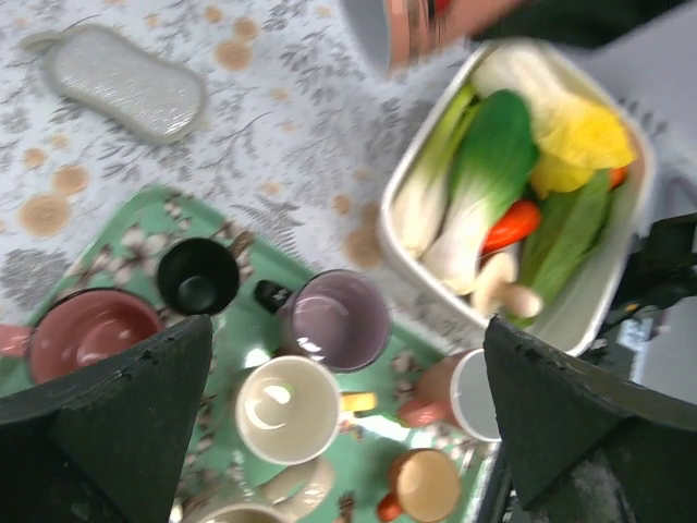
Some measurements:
Prompt: farther from camera: the surface at (457, 400) than the surface at (535, 489)?
Response: yes

Prompt: farther from camera: the surface at (21, 388) than the surface at (244, 23)?
Response: no

Prompt: farther from camera: the surface at (179, 398) than the surface at (329, 401)?
Response: no

Prompt: From where this photo was taken, how far away is the surface at (528, 481)? [centimeters]
Response: about 10.8 centimeters

Prompt: If you stretched a string from the surface at (244, 23) straight to the surface at (457, 400), how long would it be? [centimeters]
Response: about 47.6 centimeters

Prompt: In three-dimensional space, how far apart are the surface at (528, 481) and the surface at (179, 398)? [centimeters]
Response: about 8.8 centimeters

Prompt: Let me check the distance from the surface at (21, 388) to the surface at (535, 489). [centimeters]
Response: about 43.3 centimeters

